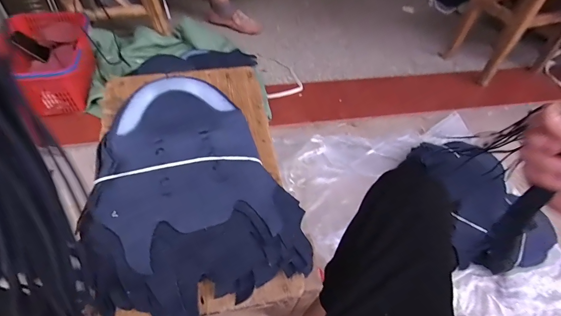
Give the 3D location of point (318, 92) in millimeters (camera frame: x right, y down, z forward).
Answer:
(125, -216, 1119)

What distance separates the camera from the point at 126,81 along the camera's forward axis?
0.53 meters

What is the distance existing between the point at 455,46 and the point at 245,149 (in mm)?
1183

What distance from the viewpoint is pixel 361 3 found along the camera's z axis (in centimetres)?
172.5

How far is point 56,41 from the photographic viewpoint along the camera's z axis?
103.4 centimetres

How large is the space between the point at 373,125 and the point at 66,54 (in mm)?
993

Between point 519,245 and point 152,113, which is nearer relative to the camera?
point 152,113

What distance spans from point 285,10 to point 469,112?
0.86 metres

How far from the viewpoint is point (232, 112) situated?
0.42 m

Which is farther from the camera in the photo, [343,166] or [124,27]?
[124,27]

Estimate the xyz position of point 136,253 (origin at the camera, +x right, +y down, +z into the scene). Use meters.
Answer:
(-0.148, 0.099, 0.332)

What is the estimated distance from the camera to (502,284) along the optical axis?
31.58 inches

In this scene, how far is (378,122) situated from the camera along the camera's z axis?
1.07 metres

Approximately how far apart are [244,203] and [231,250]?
0.06m

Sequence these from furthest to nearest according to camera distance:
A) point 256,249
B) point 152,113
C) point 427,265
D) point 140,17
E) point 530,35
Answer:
point 530,35
point 140,17
point 427,265
point 152,113
point 256,249

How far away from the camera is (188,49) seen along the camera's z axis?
4.001ft

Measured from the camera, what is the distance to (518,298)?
80.7 centimetres

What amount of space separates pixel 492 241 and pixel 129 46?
4.067 ft

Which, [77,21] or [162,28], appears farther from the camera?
[162,28]

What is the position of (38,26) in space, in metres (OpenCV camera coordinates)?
(-0.739, -0.401, 1.006)

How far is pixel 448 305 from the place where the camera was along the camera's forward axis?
44.8 cm

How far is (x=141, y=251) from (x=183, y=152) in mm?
121

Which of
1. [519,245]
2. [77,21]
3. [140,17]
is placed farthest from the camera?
[140,17]
